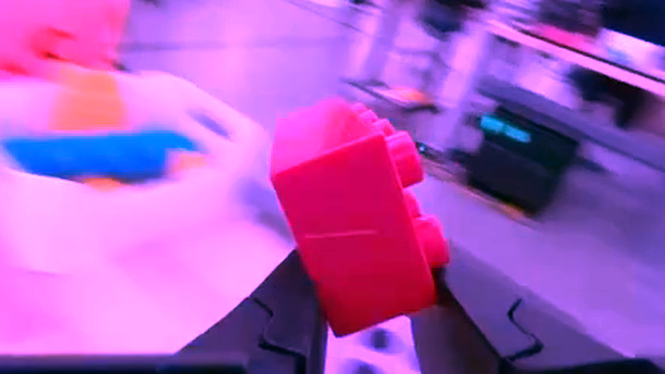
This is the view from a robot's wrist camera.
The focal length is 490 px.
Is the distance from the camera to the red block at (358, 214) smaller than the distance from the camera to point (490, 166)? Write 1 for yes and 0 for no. 1
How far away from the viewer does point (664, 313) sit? 7.1 feet
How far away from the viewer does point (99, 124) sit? 1.3 feet
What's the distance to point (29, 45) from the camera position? 1.3 feet
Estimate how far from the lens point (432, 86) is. 12.2 feet
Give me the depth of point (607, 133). 8.0 feet
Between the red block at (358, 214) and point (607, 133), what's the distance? 9.0 feet
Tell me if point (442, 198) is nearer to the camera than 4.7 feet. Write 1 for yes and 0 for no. 0
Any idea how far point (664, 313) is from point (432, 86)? 7.1 feet
